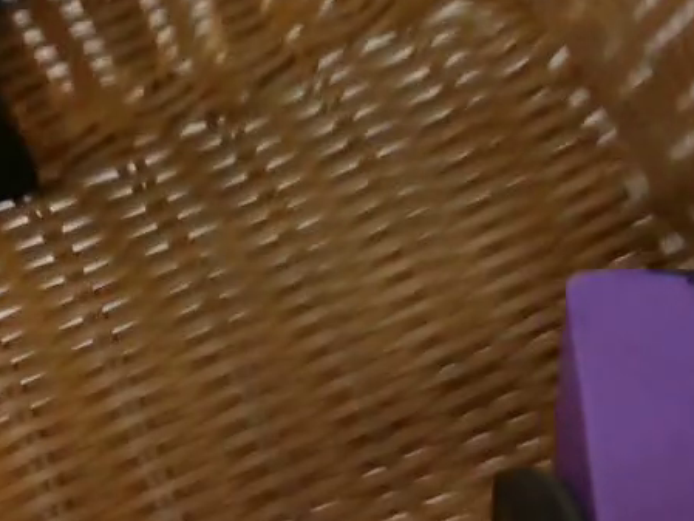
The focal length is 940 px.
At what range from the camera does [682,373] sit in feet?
0.361

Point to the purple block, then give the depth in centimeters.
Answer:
(690,444), 10.5 centimeters

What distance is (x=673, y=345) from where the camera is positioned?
112 mm

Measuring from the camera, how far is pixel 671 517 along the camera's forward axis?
10.1cm

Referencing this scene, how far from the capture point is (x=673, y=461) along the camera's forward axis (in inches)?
4.10

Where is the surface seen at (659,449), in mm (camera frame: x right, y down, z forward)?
(34, 21, 105)

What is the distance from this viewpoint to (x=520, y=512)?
0.338 ft

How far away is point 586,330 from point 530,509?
23 millimetres

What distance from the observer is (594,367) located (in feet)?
0.366

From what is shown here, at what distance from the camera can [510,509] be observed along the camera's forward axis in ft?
0.345

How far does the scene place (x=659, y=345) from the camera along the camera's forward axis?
4.42 inches

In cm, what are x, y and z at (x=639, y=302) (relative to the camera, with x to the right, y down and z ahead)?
(3.5, 0.5, 11.6)
